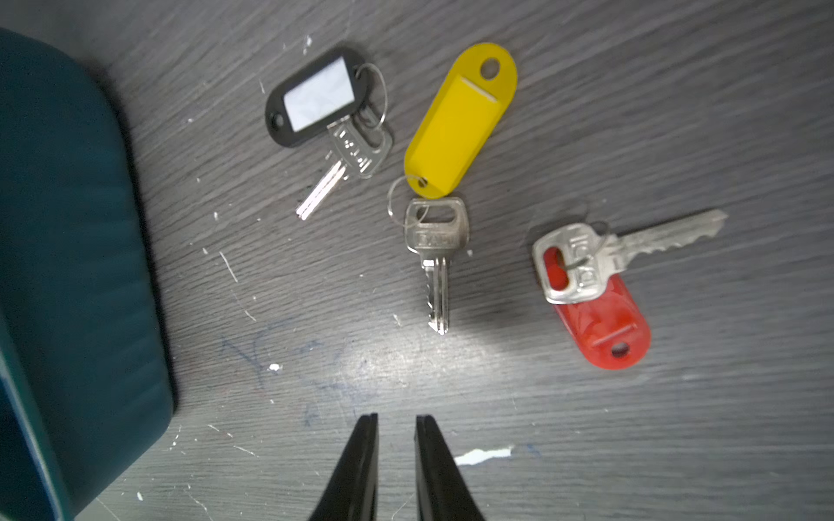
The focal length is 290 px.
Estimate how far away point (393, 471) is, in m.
0.157
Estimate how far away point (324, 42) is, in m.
0.110
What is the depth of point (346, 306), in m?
0.139
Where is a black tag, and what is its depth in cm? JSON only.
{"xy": [322, 93], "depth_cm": 11.1}
